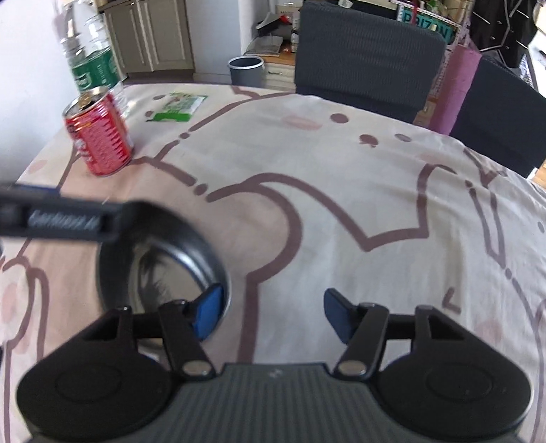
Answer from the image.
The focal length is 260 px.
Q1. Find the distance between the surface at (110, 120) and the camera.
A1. 22cm

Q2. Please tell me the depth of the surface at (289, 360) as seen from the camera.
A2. 16cm

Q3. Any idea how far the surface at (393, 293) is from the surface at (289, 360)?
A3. 10cm

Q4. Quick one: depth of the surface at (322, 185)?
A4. 25cm

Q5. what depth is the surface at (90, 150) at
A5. 22cm

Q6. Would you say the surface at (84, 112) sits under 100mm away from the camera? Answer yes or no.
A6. no

